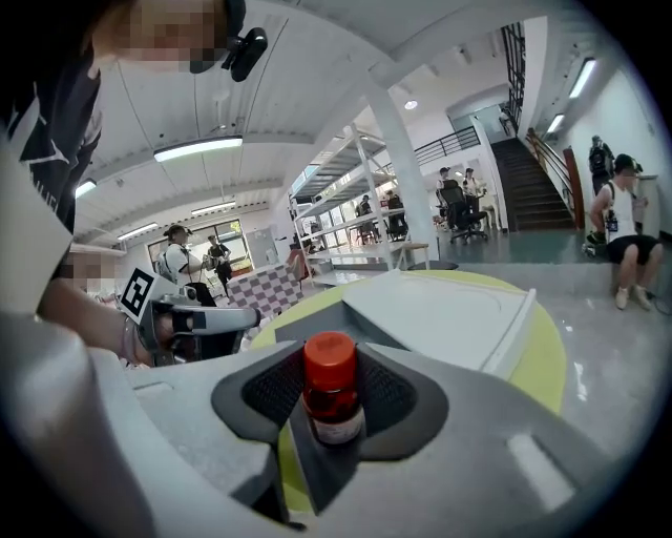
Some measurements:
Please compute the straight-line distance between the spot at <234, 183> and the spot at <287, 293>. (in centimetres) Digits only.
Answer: 354.3
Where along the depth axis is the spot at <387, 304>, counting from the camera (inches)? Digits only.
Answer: 8.1
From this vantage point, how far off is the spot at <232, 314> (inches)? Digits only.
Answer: 6.0
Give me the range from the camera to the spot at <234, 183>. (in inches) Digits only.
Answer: 130.3
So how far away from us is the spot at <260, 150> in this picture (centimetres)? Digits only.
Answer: 247.3
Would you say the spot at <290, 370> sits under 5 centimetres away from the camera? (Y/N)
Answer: N
